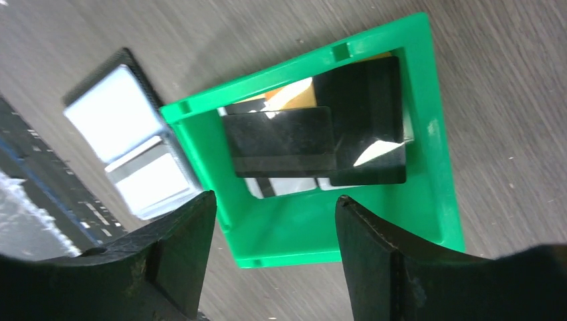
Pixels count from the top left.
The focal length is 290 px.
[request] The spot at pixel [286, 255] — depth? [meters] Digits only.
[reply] 0.190
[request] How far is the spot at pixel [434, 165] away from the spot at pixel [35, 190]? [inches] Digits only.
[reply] 17.9
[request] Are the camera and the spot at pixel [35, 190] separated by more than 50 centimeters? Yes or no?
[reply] No.
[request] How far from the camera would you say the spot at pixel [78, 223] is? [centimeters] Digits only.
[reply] 37.5
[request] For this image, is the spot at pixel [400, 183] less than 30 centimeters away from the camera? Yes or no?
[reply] Yes.
